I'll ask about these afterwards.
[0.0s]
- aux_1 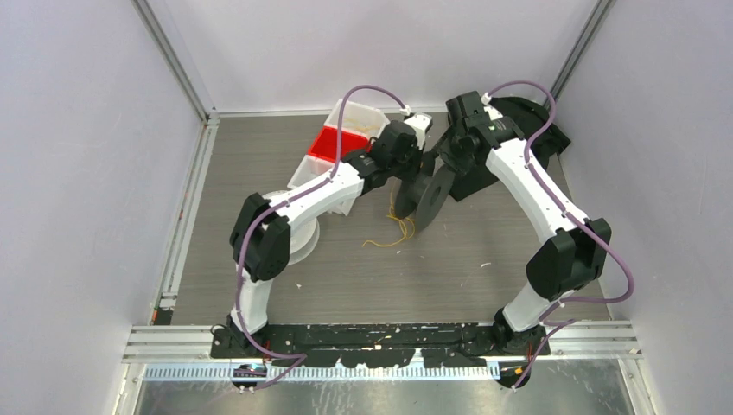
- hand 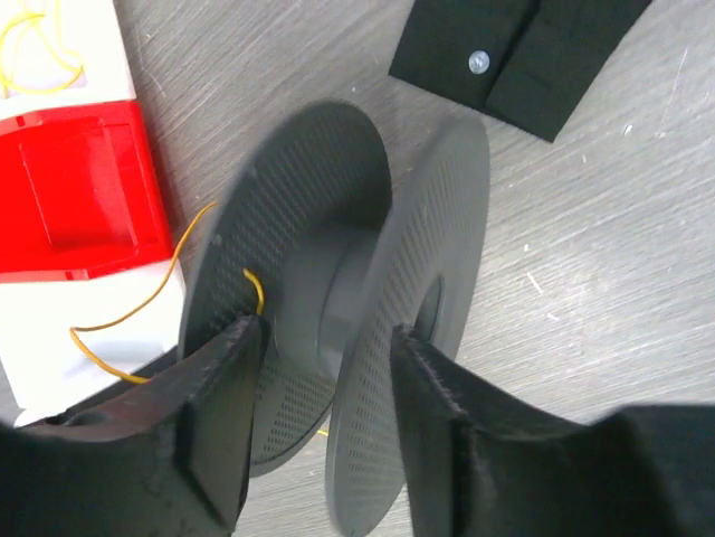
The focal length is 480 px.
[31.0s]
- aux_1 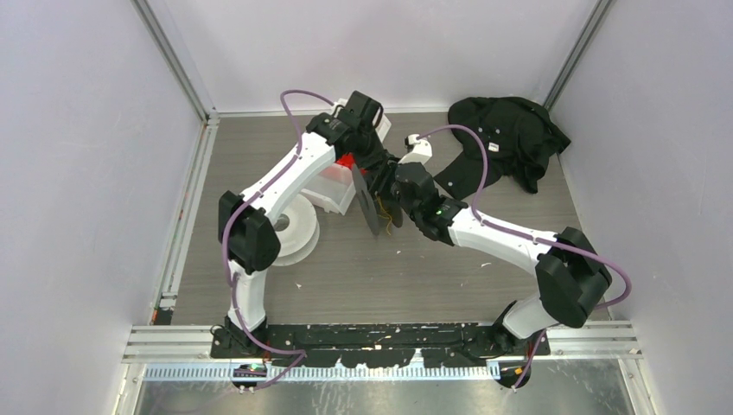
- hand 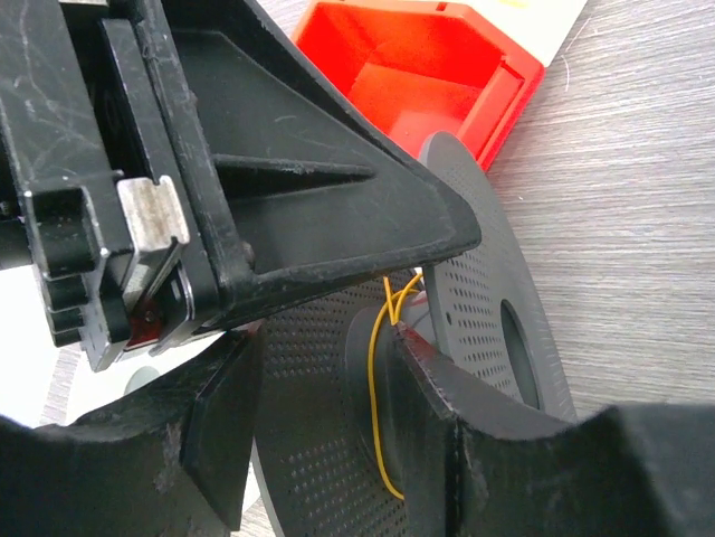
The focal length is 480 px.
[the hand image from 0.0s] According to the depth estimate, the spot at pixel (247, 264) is 7.5 in from the camera.
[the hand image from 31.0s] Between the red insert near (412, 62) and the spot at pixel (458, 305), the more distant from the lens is the red insert near (412, 62).
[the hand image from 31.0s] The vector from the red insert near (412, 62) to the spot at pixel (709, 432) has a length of 15.2 in.
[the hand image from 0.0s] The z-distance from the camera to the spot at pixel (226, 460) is 4.1 in.
